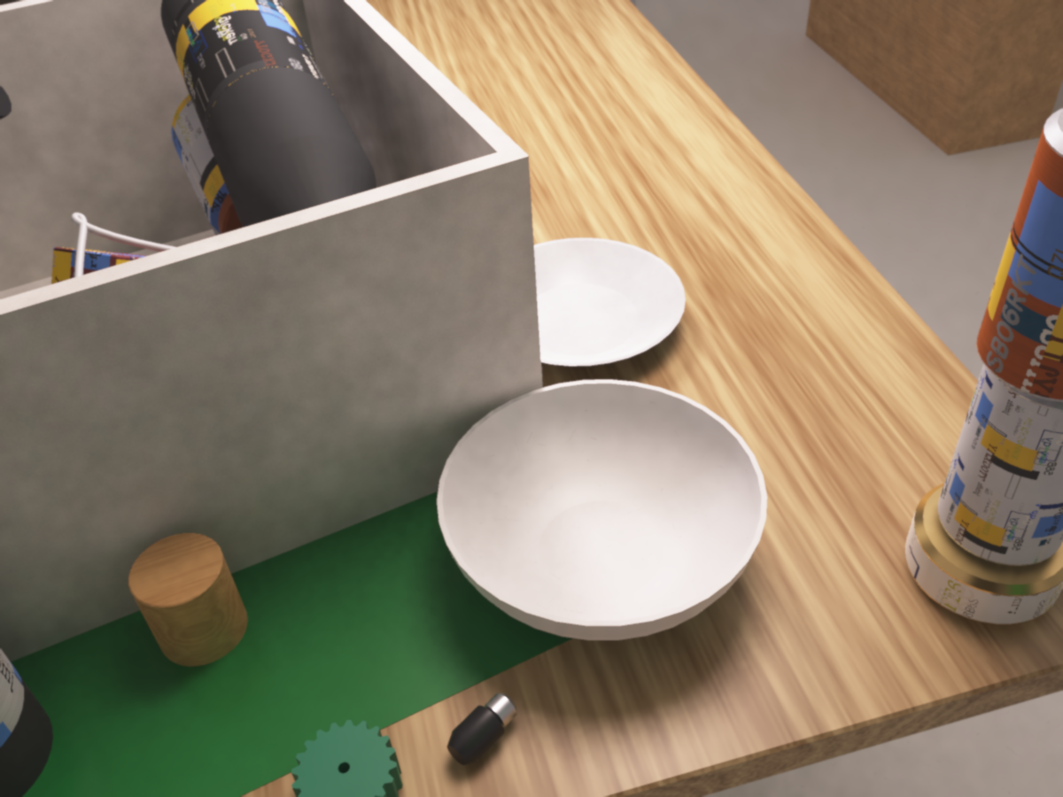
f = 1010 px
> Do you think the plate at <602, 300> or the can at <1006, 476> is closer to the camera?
the can
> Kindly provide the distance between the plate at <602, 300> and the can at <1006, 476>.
35.8 centimeters
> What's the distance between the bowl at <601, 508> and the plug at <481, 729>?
17.2 centimeters
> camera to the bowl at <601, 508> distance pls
63.4 centimeters
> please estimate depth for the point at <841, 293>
79.0 centimeters
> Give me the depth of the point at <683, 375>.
72.9 centimeters
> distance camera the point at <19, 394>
48.1 centimeters
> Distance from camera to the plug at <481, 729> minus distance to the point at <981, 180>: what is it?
-206.1 centimeters
